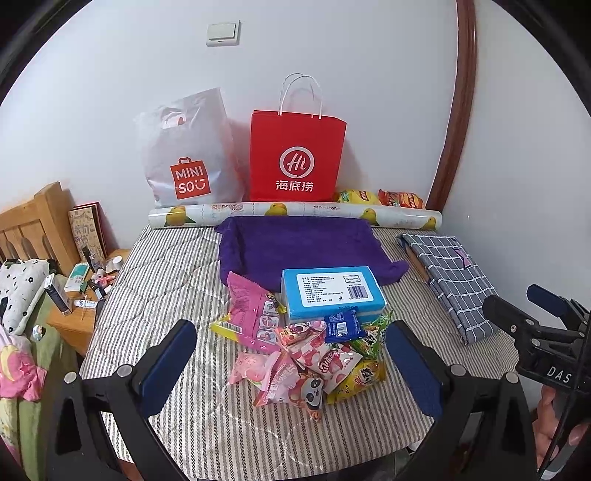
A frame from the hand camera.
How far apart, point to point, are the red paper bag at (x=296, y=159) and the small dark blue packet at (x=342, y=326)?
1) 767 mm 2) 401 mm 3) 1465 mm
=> 2
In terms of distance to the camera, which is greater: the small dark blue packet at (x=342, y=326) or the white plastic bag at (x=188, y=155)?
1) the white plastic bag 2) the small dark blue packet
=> 1
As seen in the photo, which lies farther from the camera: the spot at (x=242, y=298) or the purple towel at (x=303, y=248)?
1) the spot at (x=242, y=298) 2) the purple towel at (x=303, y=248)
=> 2
